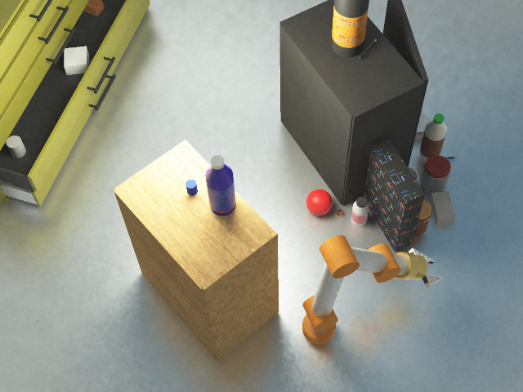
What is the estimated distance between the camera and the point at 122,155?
268.8 cm

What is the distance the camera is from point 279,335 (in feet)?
7.77

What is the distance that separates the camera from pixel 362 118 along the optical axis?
220.6 cm

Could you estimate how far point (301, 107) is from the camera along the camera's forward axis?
249.6 cm

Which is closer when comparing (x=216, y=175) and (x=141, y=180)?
(x=216, y=175)

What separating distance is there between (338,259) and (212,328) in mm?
391

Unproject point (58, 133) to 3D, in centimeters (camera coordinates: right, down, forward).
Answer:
(-60.7, -18.7, 252.7)

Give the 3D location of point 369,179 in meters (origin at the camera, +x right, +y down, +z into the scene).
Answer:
(0.314, -0.049, 2.454)

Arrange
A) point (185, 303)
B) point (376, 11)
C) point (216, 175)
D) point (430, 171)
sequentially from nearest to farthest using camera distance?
1. point (216, 175)
2. point (185, 303)
3. point (430, 171)
4. point (376, 11)

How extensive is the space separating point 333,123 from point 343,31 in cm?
26.2

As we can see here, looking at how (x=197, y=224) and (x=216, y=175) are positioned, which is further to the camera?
(x=197, y=224)

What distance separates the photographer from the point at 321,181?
2.62 meters

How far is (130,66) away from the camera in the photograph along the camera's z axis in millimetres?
2872

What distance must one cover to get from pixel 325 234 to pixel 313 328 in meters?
0.33

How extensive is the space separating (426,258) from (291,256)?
1.303ft

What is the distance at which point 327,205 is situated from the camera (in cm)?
251.0

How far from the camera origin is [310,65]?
7.489 ft
